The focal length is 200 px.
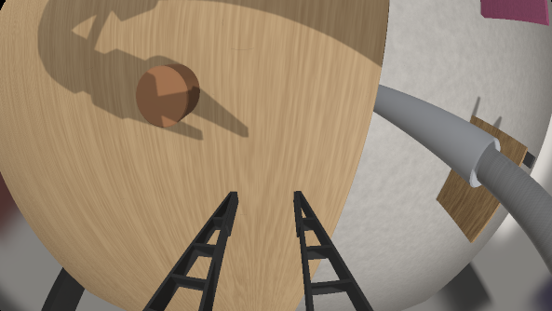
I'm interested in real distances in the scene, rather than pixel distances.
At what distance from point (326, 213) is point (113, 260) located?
0.49 metres

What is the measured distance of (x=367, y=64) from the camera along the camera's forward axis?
146 mm

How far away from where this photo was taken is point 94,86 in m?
0.14

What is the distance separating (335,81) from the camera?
6.06 inches

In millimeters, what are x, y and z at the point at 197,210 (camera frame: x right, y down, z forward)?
(-95, 66, 218)

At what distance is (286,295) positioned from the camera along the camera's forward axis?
0.34 metres

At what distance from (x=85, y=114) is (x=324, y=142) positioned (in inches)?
10.94

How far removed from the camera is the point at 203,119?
0.548 feet

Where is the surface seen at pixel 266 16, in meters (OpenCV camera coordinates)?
(-0.008, -0.109, 0.128)

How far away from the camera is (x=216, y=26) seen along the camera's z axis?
0.426 ft

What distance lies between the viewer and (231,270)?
0.28 metres

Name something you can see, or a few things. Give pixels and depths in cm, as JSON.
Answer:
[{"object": "cylinder", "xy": [167, 94], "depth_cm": 12.7}]

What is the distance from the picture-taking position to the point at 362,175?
3.382 feet

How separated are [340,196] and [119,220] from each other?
1.079 ft

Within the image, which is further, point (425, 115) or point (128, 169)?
point (425, 115)

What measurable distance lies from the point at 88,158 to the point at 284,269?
34.0 cm

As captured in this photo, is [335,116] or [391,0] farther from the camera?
[391,0]

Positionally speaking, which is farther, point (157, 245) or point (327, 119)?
point (157, 245)
